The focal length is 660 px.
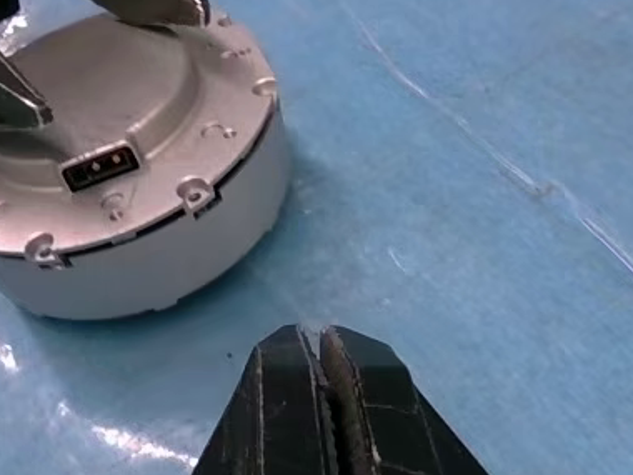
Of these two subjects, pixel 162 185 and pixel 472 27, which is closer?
pixel 162 185

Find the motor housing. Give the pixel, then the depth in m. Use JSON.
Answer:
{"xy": [164, 242], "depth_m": 0.146}

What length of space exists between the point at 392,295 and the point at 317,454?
0.331 ft

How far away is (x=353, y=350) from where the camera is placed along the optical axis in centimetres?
8.2

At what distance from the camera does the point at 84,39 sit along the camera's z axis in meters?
0.18

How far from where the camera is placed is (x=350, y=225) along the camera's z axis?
17.9 cm

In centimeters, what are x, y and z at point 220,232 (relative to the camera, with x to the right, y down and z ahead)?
(-2.3, -0.1, 15.5)

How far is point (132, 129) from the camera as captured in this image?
0.492 feet

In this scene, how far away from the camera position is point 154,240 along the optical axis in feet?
0.47

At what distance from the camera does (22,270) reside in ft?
0.47

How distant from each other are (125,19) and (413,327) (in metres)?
0.11

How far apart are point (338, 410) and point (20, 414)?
0.11 m

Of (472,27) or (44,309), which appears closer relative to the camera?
(44,309)

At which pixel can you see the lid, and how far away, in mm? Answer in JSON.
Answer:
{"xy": [137, 104], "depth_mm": 155}

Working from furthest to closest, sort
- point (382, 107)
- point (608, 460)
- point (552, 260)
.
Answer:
point (382, 107) > point (552, 260) > point (608, 460)

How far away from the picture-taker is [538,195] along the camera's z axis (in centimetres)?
17.9

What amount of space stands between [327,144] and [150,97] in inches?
2.40

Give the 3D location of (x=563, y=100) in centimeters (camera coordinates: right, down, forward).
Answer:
(7.0, -3.8, 19.9)

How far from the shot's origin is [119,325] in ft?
0.55
